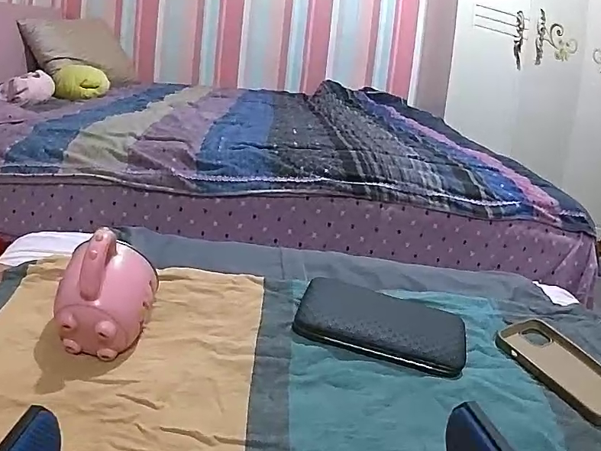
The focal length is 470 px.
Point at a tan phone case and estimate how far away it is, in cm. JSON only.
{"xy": [564, 361], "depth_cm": 37.9}
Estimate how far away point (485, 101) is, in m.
2.051
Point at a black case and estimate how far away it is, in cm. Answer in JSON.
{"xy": [381, 327], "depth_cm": 39.5}
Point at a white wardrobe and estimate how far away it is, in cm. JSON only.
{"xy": [541, 44], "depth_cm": 187.8}
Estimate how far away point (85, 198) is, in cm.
96.8
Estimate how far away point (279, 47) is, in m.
2.600
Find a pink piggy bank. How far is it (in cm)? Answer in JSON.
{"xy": [106, 296], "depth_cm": 33.1}
